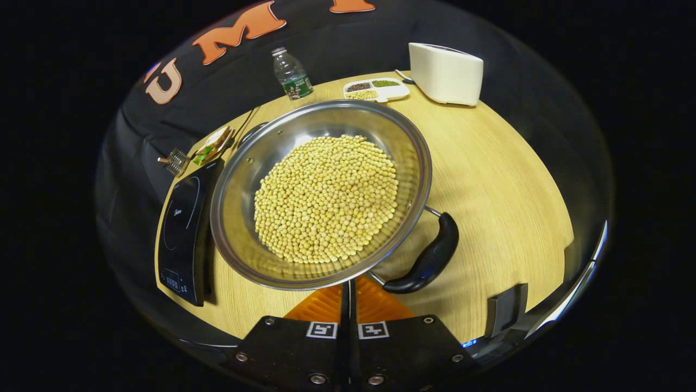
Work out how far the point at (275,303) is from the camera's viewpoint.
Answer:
163 mm
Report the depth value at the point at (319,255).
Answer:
162 mm
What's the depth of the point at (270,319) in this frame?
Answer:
62 mm
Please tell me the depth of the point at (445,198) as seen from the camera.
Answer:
183 mm
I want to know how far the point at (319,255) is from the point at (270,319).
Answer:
101 mm
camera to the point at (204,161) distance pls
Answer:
377 mm
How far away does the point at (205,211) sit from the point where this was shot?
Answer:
220 mm
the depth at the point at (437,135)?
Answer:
236 mm
